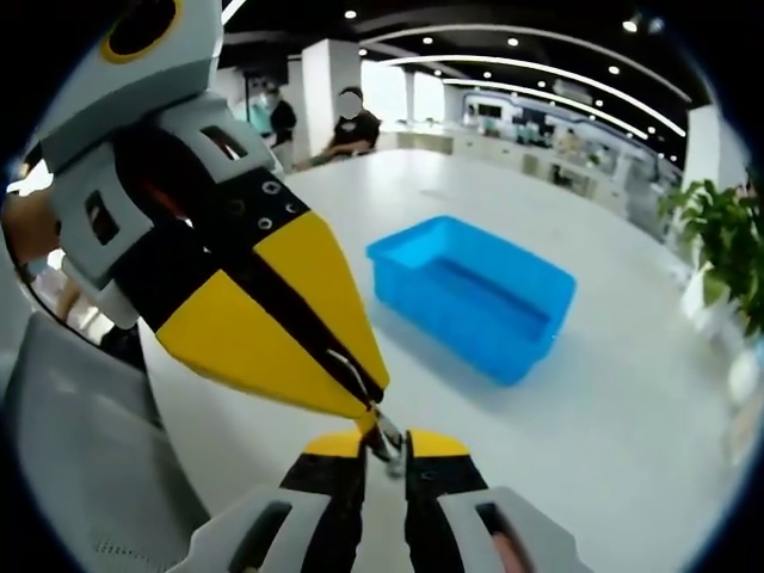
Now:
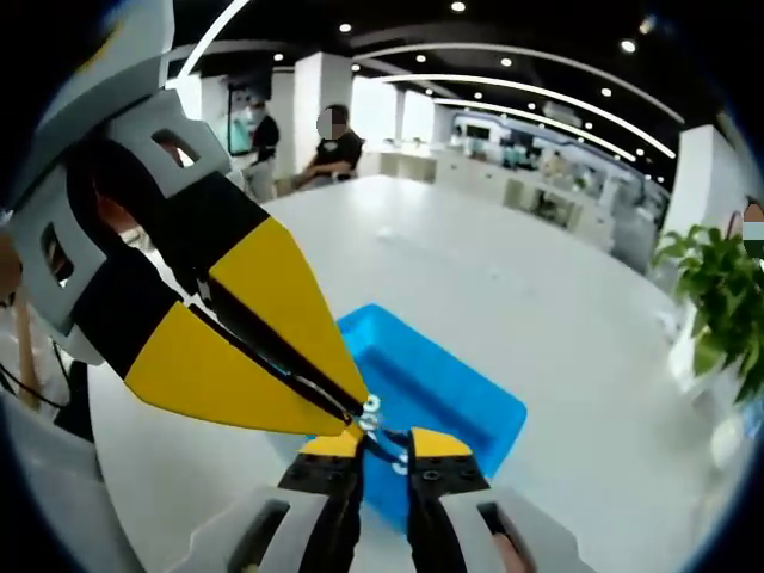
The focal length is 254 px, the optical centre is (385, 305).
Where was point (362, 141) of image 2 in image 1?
[379, 121]
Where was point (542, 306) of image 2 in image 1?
[567, 243]
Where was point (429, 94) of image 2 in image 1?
[438, 75]
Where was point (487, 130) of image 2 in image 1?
[499, 109]
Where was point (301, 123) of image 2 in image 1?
[313, 107]
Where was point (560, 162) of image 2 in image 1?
[574, 140]
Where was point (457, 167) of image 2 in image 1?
[473, 144]
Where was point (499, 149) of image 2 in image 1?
[512, 127]
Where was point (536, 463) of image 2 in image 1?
[585, 347]
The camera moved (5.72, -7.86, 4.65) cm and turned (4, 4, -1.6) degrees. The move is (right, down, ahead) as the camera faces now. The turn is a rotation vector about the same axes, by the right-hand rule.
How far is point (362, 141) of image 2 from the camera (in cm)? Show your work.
Same point in image 1: (379, 121)
Lens distortion: too large to triangulate
Estimated depth ≈ 182.4 cm
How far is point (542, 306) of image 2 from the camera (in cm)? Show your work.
Same point in image 1: (567, 243)
Lens distortion: too large to triangulate
Estimated depth ≈ 35.0 cm
